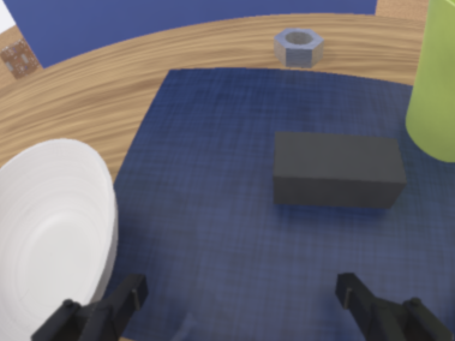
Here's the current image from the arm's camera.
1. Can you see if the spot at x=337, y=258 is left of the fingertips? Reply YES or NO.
NO.
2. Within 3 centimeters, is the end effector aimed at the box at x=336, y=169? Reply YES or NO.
NO.
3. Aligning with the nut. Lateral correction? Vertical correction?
Right: 4.7 centimeters, up: 13.3 centimeters.
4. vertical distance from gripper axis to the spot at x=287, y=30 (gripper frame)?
Up: 16.1 centimeters.
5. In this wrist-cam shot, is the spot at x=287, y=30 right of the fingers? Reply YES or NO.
YES.
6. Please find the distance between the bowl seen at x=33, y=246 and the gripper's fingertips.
15.5 centimeters.
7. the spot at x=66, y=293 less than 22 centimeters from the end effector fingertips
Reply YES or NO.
YES.
